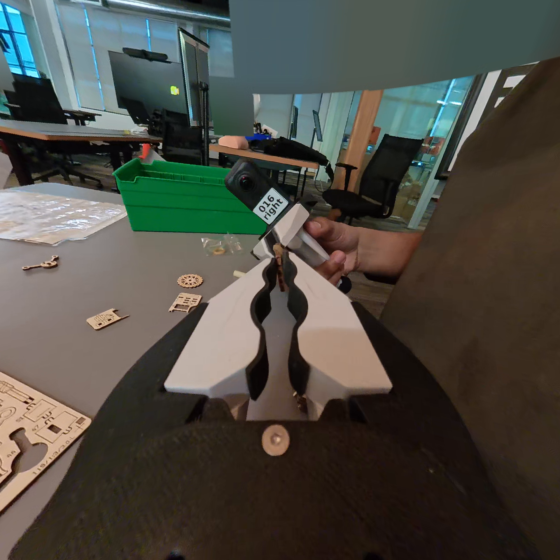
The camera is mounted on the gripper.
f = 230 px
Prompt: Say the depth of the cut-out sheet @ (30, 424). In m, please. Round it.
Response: 0.16 m

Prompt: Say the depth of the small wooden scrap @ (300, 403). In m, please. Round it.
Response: 0.19 m

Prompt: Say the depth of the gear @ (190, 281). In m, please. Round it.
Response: 0.33 m

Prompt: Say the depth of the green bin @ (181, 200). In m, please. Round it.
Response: 0.44 m

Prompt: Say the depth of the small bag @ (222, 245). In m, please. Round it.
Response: 0.44 m

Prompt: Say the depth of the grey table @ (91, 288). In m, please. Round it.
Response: 0.29 m

